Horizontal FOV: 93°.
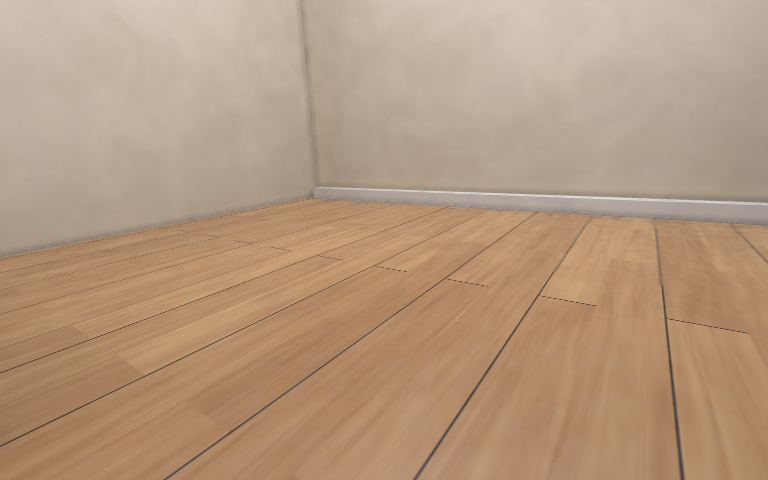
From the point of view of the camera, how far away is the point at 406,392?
2.092 ft

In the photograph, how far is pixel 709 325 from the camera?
813 millimetres

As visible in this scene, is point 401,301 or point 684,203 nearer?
point 401,301

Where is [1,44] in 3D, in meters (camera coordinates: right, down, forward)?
(-1.668, -0.852, 1.603)

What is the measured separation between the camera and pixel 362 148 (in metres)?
2.882

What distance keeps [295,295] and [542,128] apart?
1.770m

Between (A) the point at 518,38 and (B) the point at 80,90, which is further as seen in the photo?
(A) the point at 518,38

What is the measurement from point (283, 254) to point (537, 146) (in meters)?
1.592

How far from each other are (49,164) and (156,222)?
0.559 m

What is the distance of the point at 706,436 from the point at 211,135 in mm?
2661

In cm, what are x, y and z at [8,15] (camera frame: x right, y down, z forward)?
(-164.5, -98.4, 161.1)

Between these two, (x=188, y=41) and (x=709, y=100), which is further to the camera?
(x=188, y=41)

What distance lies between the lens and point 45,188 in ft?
5.815

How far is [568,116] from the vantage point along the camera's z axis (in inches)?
80.34

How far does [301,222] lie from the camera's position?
2.156 meters

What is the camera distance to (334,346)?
2.610 feet

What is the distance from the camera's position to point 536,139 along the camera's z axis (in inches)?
85.02

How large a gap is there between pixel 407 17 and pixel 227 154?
1.519m

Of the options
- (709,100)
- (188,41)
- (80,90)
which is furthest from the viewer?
(188,41)

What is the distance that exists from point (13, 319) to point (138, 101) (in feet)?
4.884

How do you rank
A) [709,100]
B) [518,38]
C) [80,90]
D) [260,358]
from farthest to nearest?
[518,38] > [80,90] > [709,100] > [260,358]

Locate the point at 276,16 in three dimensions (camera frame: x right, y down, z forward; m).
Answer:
(-0.799, -1.661, 2.734)

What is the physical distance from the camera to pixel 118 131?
6.537 ft
